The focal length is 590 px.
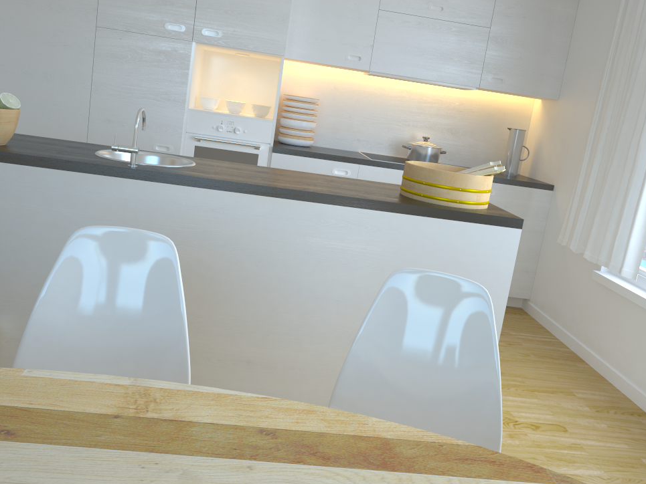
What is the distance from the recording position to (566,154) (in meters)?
4.05

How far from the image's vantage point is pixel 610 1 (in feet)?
12.1

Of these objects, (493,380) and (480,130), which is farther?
(480,130)

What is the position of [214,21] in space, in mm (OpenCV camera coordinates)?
(-695, -1416, 3709)

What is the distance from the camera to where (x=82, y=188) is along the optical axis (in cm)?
214

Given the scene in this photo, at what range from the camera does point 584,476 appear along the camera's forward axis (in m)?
2.39

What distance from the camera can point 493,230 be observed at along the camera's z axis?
7.60ft

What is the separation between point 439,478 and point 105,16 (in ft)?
11.8

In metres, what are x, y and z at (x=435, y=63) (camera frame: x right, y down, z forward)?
(0.79, -1.25, 4.10)

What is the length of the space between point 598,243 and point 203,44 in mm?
2691

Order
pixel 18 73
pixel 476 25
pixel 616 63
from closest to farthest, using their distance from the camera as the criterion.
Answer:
pixel 616 63
pixel 18 73
pixel 476 25

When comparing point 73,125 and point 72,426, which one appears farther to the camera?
point 73,125

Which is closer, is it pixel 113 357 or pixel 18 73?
pixel 113 357

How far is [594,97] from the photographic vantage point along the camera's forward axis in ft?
12.4

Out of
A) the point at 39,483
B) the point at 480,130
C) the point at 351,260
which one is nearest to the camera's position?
the point at 39,483

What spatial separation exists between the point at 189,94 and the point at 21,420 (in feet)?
10.4

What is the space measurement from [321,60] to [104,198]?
231cm

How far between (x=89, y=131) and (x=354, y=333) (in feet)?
8.00

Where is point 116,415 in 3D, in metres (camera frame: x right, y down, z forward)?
(-0.34, 0.29, 1.00)

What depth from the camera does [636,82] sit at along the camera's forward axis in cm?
319

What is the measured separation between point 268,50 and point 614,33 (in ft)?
6.97

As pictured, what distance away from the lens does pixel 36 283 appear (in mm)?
2204

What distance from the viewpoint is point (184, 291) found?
89.1 inches
